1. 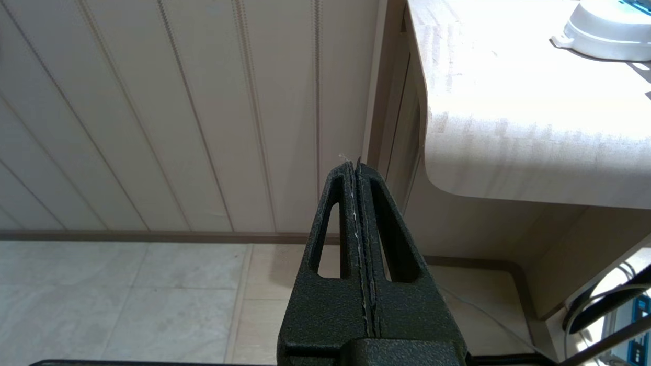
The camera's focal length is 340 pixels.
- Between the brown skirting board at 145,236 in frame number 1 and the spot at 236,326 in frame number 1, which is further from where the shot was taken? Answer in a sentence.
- Comparing how far the spot at 236,326 in frame number 1 and the brown skirting board at 145,236 in frame number 1 are from the camera, the farther is the brown skirting board at 145,236 in frame number 1.
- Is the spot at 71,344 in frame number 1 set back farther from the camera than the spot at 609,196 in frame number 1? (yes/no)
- Yes
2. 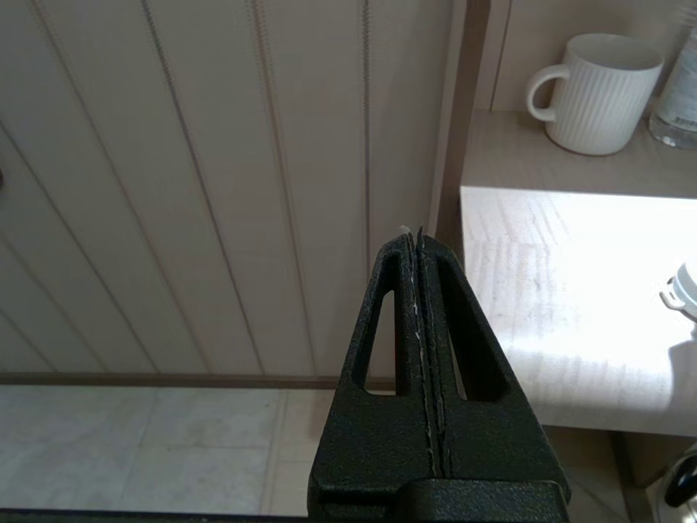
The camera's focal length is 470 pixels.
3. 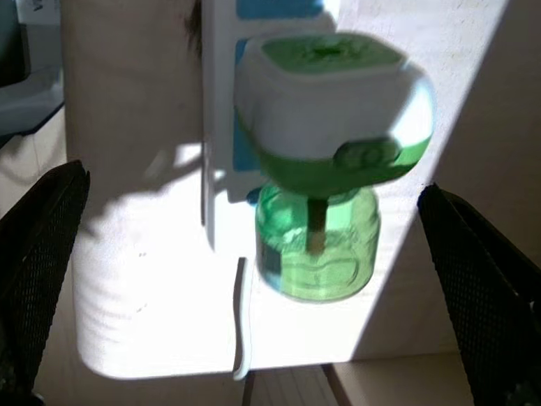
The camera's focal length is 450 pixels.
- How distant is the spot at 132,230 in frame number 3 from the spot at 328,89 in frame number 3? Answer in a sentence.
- The distance of the spot at 328,89 in frame number 3 from the spot at 132,230 in frame number 3 is about 16.1 cm.
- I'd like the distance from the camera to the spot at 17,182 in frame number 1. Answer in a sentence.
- The distance from the camera to the spot at 17,182 in frame number 1 is 83.5 cm.
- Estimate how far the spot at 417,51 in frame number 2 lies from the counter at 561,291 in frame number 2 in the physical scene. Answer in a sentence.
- The distance separating the counter at 561,291 in frame number 2 and the spot at 417,51 in frame number 2 is roughly 33.5 cm.
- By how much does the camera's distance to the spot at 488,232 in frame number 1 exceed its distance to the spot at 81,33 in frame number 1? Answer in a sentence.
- Behind the spot at 81,33 in frame number 1, at a greater camera distance, sits the spot at 488,232 in frame number 1, by 30.3 cm.
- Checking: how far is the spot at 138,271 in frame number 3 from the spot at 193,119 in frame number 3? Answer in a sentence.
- The distance from the spot at 138,271 in frame number 3 to the spot at 193,119 in frame number 3 is 10.1 cm.
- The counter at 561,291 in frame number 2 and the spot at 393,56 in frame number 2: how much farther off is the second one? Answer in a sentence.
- Relative to the camera, the spot at 393,56 in frame number 2 is deeper than the counter at 561,291 in frame number 2 by 18.7 cm.
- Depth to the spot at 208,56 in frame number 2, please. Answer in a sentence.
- The distance from the camera to the spot at 208,56 in frame number 2 is 57.4 cm.
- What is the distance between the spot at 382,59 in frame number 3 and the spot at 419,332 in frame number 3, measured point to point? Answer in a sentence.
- Between the spot at 382,59 in frame number 3 and the spot at 419,332 in frame number 3, the distance is 28.9 cm.
